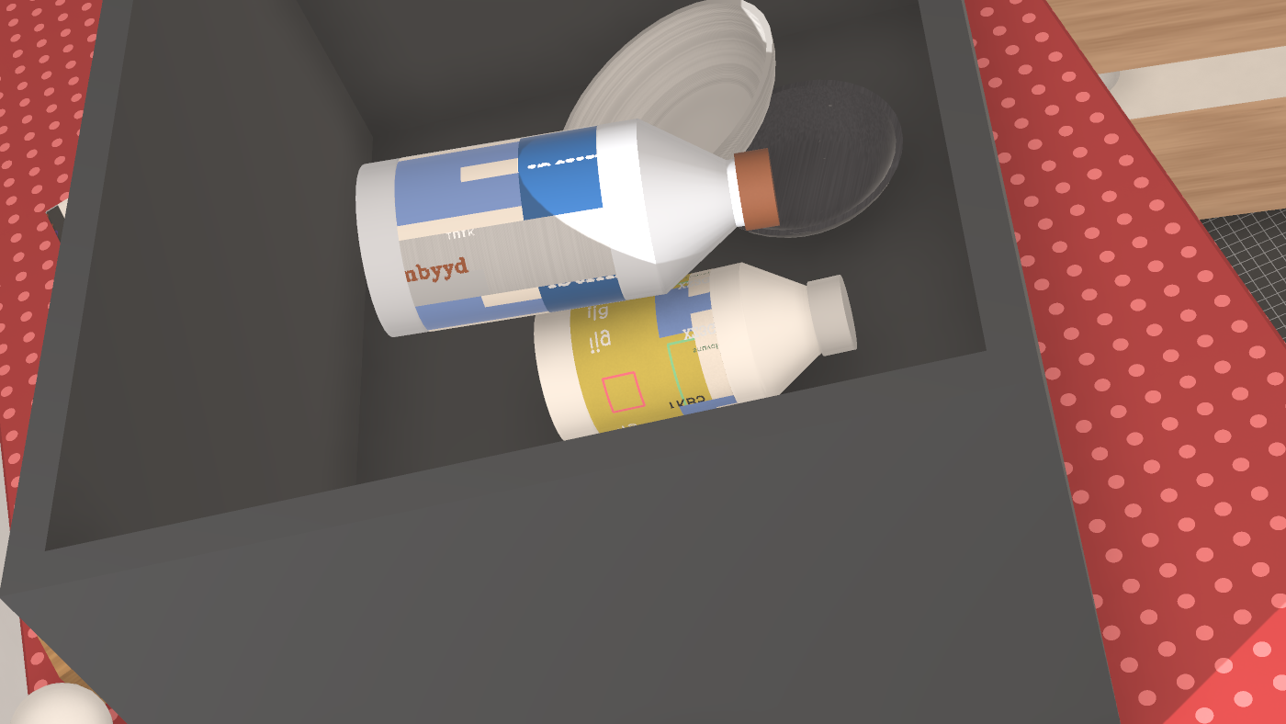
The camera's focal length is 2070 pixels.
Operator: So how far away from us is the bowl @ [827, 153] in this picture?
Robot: 89.9 centimeters
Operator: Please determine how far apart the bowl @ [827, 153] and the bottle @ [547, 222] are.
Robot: 18.1 centimeters
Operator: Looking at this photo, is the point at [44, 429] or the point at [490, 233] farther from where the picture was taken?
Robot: the point at [490, 233]
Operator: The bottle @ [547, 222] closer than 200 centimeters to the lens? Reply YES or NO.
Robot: YES
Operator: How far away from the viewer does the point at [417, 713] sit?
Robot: 65.5 centimeters
